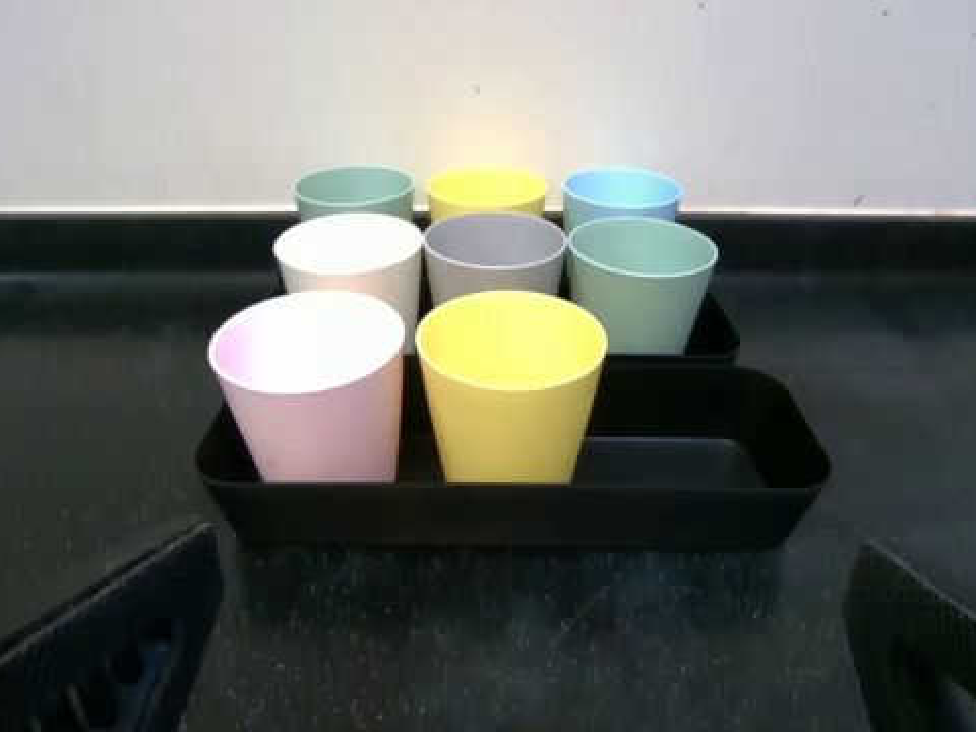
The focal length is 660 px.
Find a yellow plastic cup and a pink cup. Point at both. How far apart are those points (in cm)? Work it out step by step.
Yellow plastic cup: pixel (509, 344), depth ≈ 29.0 cm
Pink cup: pixel (306, 352), depth ≈ 28.1 cm
Difference across the image ≈ 8.7 cm
Depth difference = 29.0 - 28.1 = 0.9 cm
Distance = sqrt(difference across the image^2 + depth difference^2) = sqrt(8.7^2 + 0.9^2) = 8.7 cm
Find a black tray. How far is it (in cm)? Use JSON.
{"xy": [704, 460], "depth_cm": 32.3}
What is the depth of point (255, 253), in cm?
48.4
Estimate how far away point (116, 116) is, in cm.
44.0
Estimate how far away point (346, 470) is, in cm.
25.9
